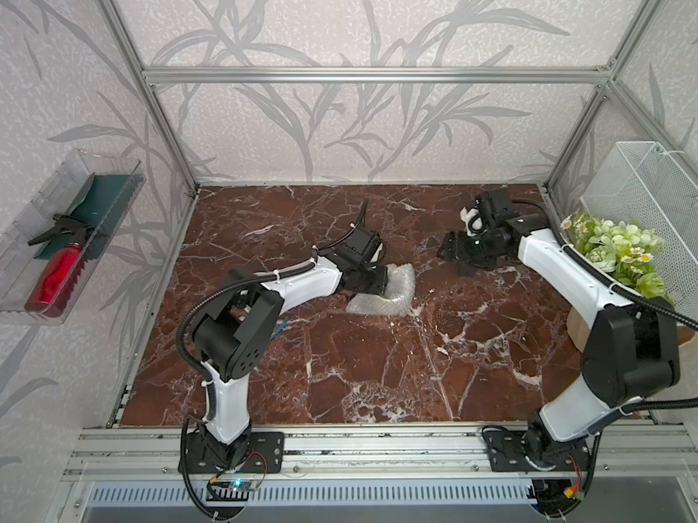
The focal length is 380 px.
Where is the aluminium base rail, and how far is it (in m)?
(141, 452), 0.765 m
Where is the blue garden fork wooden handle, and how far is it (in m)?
(284, 320), 0.923 m
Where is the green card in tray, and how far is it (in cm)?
(112, 199), 69.6 cm
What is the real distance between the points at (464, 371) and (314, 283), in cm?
46.4
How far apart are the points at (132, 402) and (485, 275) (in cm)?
89.3
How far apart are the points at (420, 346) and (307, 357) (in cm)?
26.6
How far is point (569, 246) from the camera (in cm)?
56.5
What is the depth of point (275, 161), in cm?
120.8
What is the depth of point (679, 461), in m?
0.74
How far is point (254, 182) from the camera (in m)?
1.27
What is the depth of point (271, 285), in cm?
54.1
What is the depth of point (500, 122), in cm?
110.6
